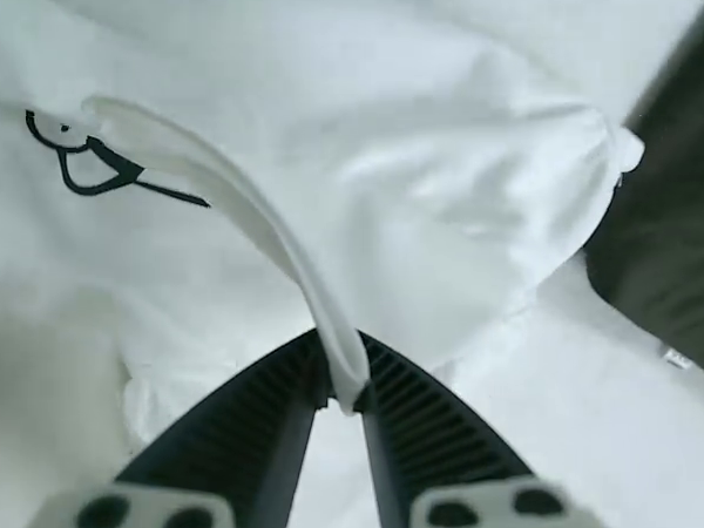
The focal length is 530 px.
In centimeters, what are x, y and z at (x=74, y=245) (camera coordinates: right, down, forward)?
(-11.5, -0.8, 22.5)

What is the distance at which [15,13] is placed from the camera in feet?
0.675

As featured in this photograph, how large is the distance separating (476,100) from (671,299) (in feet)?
0.373

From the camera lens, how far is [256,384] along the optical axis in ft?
0.360

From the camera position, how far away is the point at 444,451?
0.296ft

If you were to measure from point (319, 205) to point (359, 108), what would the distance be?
0.139 ft

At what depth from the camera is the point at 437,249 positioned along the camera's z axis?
0.217 meters

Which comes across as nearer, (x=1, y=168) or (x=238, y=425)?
(x=238, y=425)

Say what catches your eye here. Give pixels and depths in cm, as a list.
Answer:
- white shirt (336,137): 21.3 cm
- dark green shirt (685,218): 20.7 cm

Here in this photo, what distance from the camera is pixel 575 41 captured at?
0.220 m

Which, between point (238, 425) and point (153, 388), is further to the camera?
point (153, 388)

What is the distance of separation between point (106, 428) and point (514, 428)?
18.5cm

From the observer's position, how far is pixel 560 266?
235mm

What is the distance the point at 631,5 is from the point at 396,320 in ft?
0.541

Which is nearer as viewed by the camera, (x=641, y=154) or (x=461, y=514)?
(x=461, y=514)

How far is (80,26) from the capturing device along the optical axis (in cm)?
20.9

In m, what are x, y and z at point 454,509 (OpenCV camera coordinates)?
(0.015, 0.035, 0.075)

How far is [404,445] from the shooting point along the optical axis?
92mm
